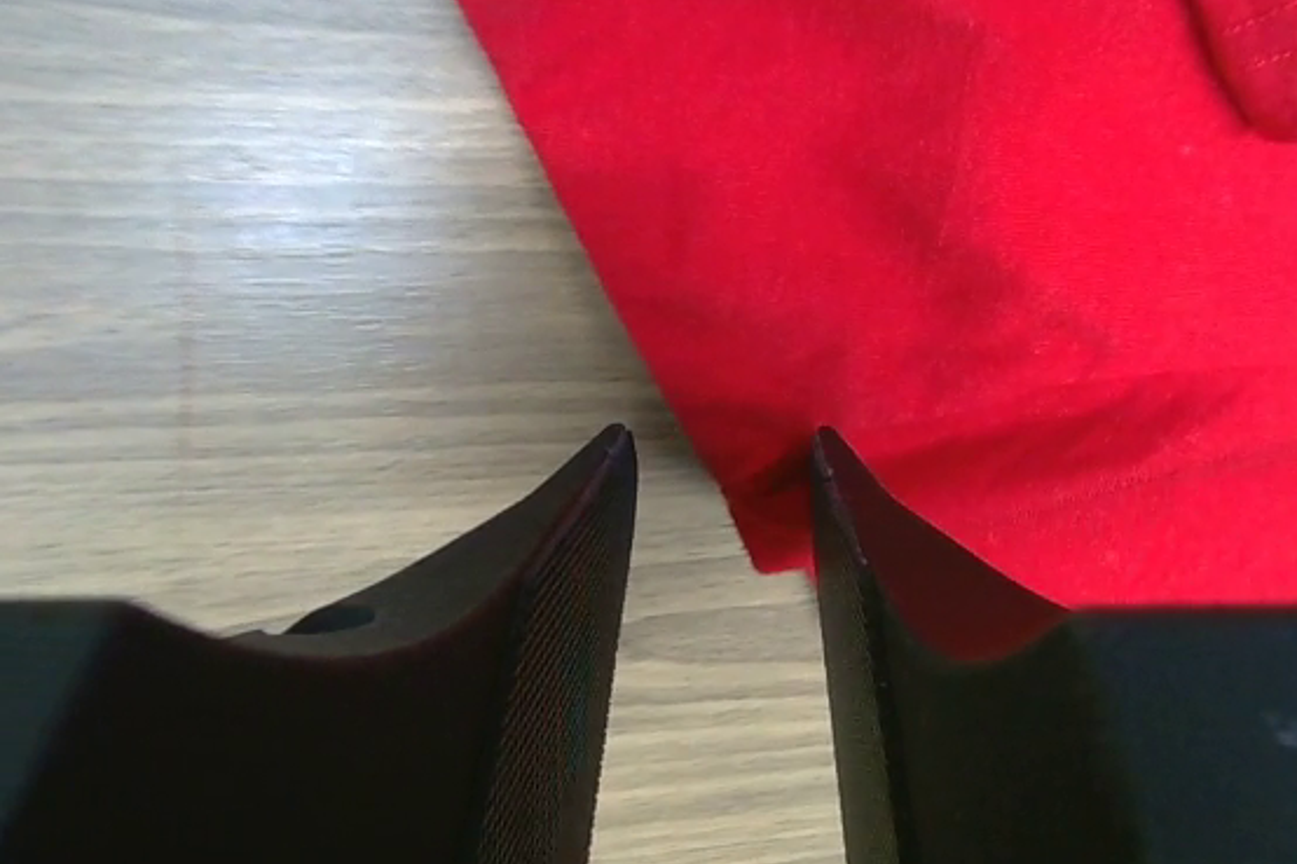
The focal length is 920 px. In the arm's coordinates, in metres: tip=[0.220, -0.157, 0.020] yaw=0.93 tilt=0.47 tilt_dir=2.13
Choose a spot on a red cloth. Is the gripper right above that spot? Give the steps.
Red cloth: at (1017, 122)
Spot straight below the gripper: (711, 431)
Offset right in the picture ≈ 0.049 m
Offset up in the picture ≈ 0.050 m
Picture right, in the arm's axes = (cos(yaw), sin(yaw)) = (cos(0.93), sin(0.93)) = (0.598, 0.802)
Picture up, in the arm's axes = (-sin(yaw), cos(yaw)) = (-0.802, 0.598)
Move = offset right × picture right + offset up × picture up = 0.049 × (0.598, 0.802) + 0.050 × (-0.802, 0.598) = (-0.011, 0.069) m
Goal = tip + move = (0.220, -0.157) + (-0.011, 0.069) = (0.209, -0.088) m
Distance to move = √((-0.011)² + 0.069²) = 0.070 m
Lined up (within 0.02 m)? 0.070 ≥ 0.02, so no
